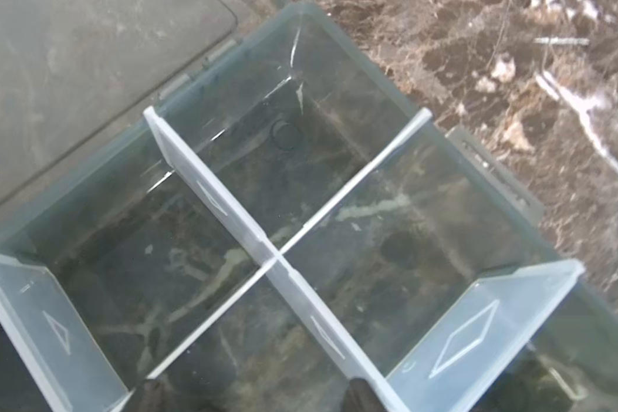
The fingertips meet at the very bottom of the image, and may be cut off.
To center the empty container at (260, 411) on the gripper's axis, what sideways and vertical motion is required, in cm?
Right: 0.3 cm and down: 6.4 cm

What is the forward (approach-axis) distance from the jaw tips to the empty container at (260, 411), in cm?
Roughly 4.0 cm

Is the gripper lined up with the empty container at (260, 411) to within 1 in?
No

